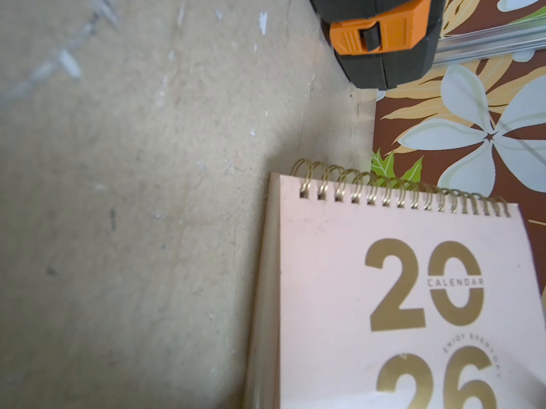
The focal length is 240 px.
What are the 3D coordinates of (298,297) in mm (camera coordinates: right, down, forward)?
(9, 33, 92)

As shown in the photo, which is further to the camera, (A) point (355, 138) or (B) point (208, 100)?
(A) point (355, 138)

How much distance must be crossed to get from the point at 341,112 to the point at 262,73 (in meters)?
0.144

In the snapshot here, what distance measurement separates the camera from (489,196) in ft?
1.429

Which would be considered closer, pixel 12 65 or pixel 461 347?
pixel 12 65

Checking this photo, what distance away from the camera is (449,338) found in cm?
11.7

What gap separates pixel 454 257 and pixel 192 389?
13.3 centimetres

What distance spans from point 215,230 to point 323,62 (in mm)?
145

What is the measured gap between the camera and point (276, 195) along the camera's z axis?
0.329ft

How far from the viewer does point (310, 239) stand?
0.326 feet

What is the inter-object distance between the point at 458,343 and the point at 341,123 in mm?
171

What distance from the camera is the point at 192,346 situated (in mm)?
73

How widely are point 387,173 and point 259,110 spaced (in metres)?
0.478

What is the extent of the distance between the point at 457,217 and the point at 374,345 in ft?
0.277

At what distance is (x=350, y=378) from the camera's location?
93 millimetres

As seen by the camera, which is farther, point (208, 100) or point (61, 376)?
point (208, 100)

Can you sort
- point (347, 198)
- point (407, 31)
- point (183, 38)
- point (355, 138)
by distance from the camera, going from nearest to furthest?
point (183, 38), point (347, 198), point (407, 31), point (355, 138)

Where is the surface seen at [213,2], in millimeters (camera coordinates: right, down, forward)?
(-18, -56, 71)

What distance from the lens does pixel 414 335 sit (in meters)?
0.109

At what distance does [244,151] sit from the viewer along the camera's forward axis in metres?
0.090

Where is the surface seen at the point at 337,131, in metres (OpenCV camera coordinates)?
(0.057, -0.061, 0.217)

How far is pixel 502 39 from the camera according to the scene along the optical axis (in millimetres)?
432

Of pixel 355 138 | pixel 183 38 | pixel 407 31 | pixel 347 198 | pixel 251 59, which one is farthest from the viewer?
pixel 355 138
